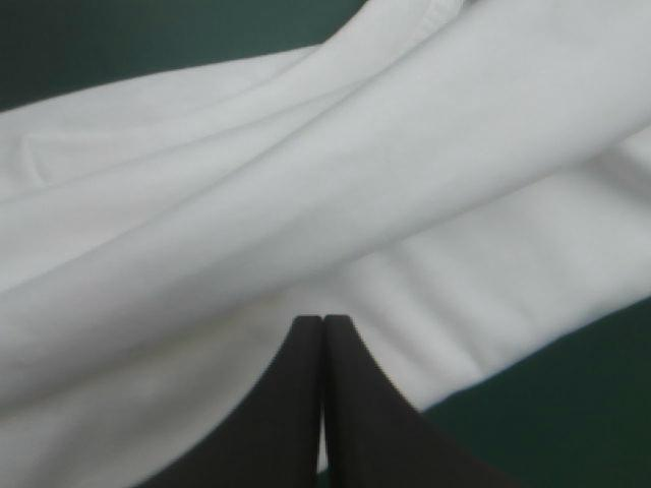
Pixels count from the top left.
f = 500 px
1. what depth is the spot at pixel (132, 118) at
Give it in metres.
The z-distance from the camera to the spot at pixel (132, 118) is 0.16 m.
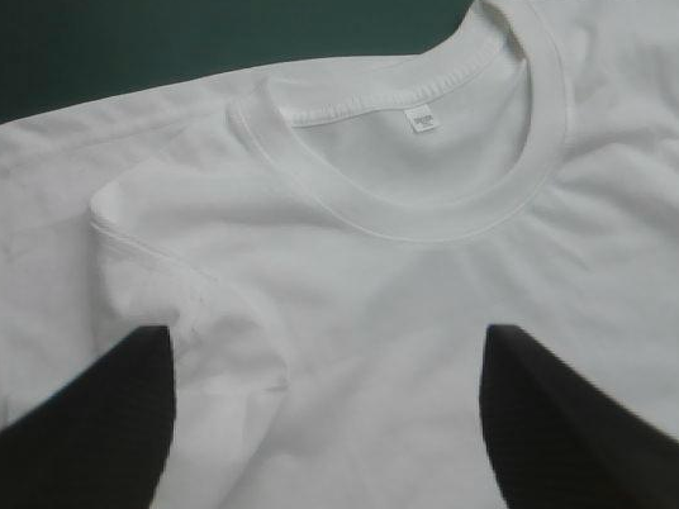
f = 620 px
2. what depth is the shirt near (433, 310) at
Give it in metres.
The z-distance from the camera to the shirt near (433, 310) is 0.33 m.
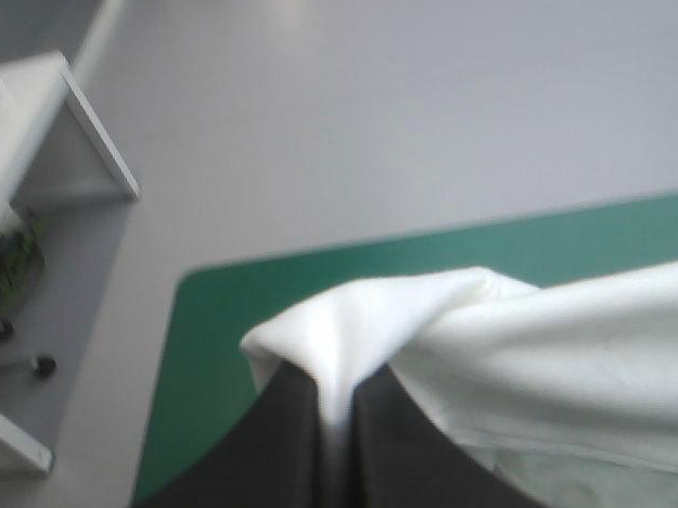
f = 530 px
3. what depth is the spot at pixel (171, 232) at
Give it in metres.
The z-distance from the camera to the spot at pixel (171, 232) is 2.19 m.
